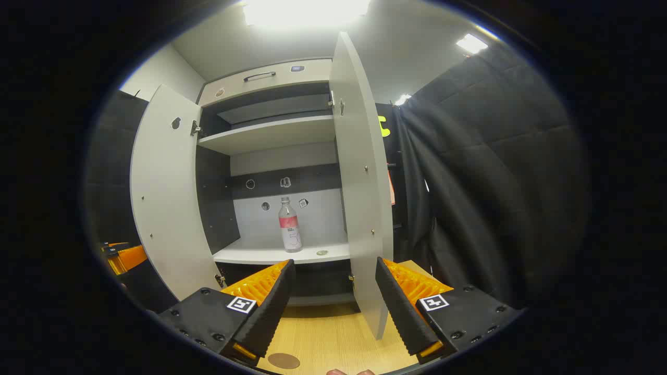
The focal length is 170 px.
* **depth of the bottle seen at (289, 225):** 524 mm.
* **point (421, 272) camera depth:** 680 mm.
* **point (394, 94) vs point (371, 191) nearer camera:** Point (371, 191).
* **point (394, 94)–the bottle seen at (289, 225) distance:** 1570 mm.
